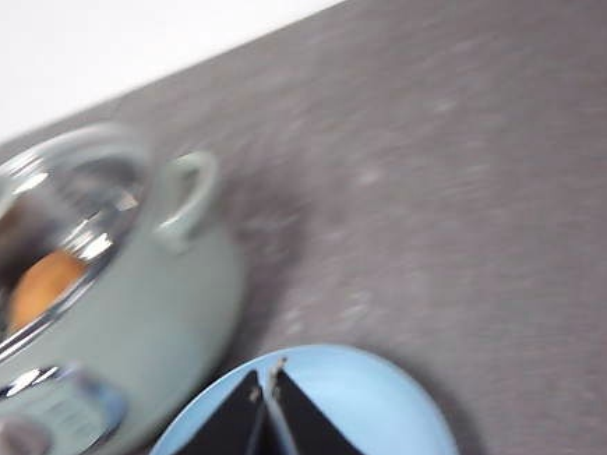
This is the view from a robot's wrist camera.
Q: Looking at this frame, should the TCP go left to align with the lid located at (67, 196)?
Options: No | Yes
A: Yes
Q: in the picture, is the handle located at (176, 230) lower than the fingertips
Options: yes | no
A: no
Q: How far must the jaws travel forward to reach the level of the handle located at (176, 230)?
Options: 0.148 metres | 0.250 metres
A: 0.250 metres
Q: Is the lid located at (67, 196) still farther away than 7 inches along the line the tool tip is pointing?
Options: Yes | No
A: Yes
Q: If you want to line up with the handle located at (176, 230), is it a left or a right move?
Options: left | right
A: left
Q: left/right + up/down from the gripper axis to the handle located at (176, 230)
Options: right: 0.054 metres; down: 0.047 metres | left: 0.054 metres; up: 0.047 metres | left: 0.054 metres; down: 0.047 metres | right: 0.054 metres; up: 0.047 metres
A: left: 0.054 metres; down: 0.047 metres
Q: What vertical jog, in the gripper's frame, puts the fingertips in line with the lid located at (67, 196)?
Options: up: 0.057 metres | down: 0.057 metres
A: down: 0.057 metres
